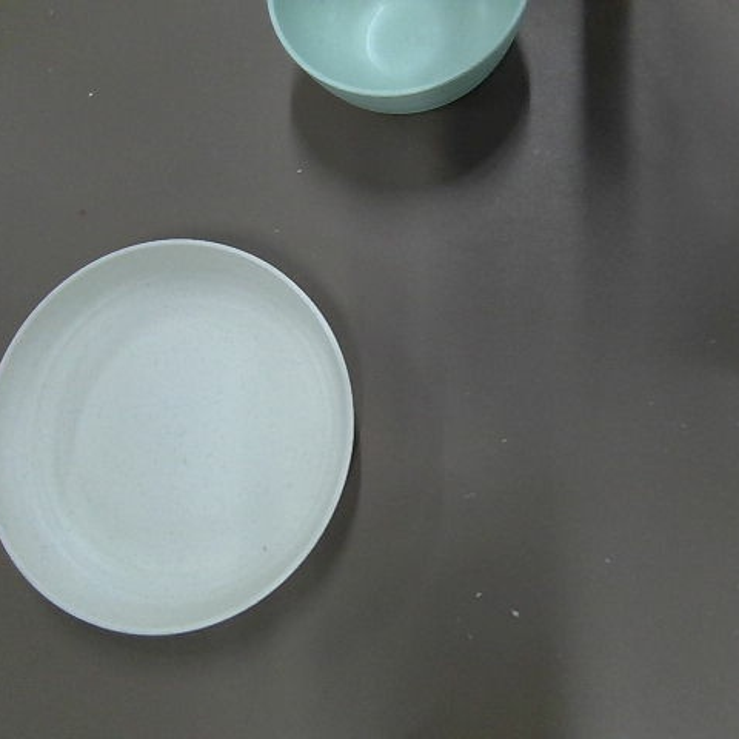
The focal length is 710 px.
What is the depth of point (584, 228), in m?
0.372
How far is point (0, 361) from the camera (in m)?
0.412
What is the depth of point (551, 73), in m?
0.390
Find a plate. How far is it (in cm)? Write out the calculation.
Position in the image: (167, 438)
Opposite edges: (77, 617), (256, 257)
Size in pixels = √((256 - 77)² + (617 - 257)²) = 402 px
True size ≈ 20.1 cm
Distance from the camera = focal length × true size / size in pixels = 710 × 20.1 / 402 = 35.5 cm
